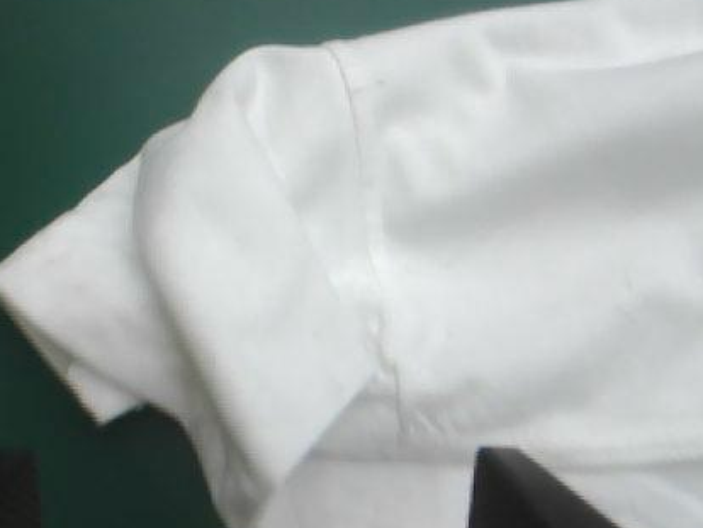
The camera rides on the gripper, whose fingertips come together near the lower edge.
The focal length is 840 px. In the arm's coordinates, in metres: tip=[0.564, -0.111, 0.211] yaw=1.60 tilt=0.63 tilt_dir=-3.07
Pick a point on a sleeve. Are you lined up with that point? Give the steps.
Sleeve: pixel (180, 294)
Where the gripper would land if it went straight down: (272, 509)
Gap right in the image ≈ -0.022 m
Gap up in the image ≈ 0.055 m
Image right, in the arm's axes = (cos(yaw), sin(yaw)) = (cos(1.60), sin(1.60)) = (-0.029, 1.000)
Image up, in the arm's axes = (-sin(yaw), cos(yaw)) = (-1.000, -0.029)
Move = gap right × image right + gap up × image up = -0.022 × (-0.029, 1.000) + 0.055 × (-1.000, -0.029) = (-0.054, -0.024) m
New position = tip + move = (0.564, -0.111) + (-0.054, -0.024) = (0.510, -0.135) m
Distance to move = √((-0.054)² + (-0.024)²) = 0.059 m
Lined up (within 0.02 m)? 0.059 ≥ 0.02, so no
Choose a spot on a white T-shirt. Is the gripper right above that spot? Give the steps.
White T-shirt: pixel (421, 243)
Where the gripper would land if it went straight down: (272, 509)
Gap right in the image ≈ 0.047 m
Gap up in the image ≈ 0.076 m
Image right, in the arm's axes = (cos(yaw), sin(yaw)) = (cos(1.60), sin(1.60)) = (-0.029, 1.000)
Image up, in the arm's axes = (-sin(yaw), cos(yaw)) = (-1.000, -0.029)
Move = gap right × image right + gap up × image up = 0.047 × (-0.029, 1.000) + 0.076 × (-1.000, -0.029) = (-0.077, 0.045) m
New position = tip + move = (0.564, -0.111) + (-0.077, 0.045) = (0.487, -0.066) m
Distance to move = √((-0.077)² + 0.045²) = 0.089 m
Lined up (within 0.02 m)? 0.089 ≥ 0.02, so no
